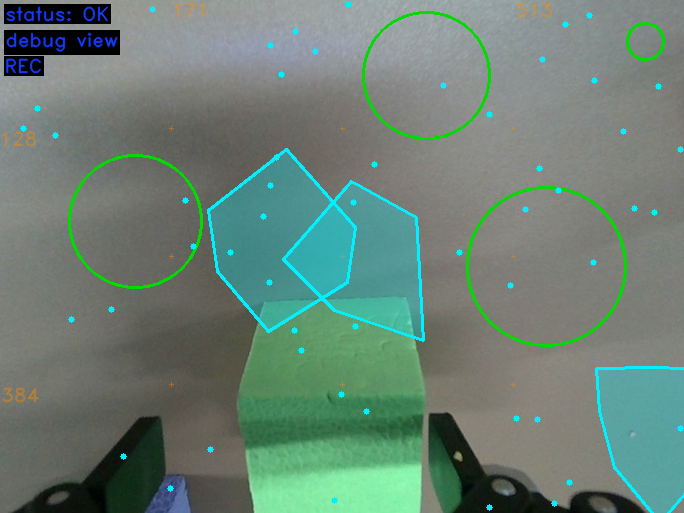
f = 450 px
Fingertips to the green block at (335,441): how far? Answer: about 1.1 inches
